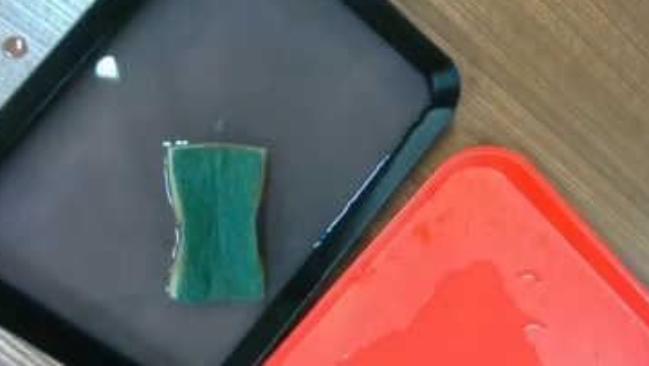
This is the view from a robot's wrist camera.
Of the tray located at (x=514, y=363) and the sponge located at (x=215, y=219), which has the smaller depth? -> sponge
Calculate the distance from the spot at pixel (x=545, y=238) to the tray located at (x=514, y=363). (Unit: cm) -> 9.4
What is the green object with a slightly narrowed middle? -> A cleaning sponge
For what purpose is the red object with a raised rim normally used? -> Carrying or holding items
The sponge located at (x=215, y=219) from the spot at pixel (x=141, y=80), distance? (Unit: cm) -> 9.2
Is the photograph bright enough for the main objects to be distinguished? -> Yes, the scene is lit well enough for the main objects to be distinguished.
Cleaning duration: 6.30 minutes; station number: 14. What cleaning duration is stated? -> The stated cleaning duration is 6.30 minutes.
